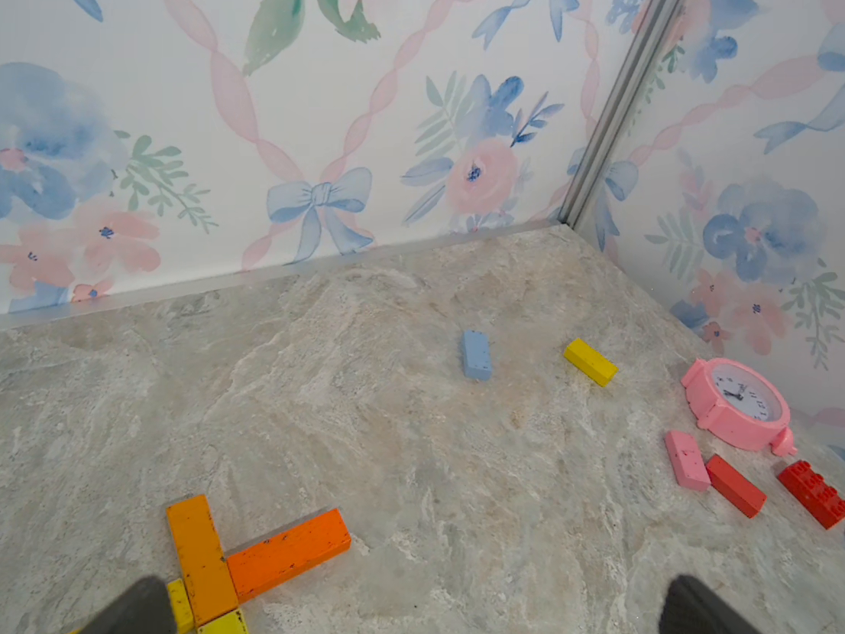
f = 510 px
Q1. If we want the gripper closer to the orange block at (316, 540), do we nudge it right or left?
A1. left

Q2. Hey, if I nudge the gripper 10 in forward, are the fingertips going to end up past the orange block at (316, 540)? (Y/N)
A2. Y

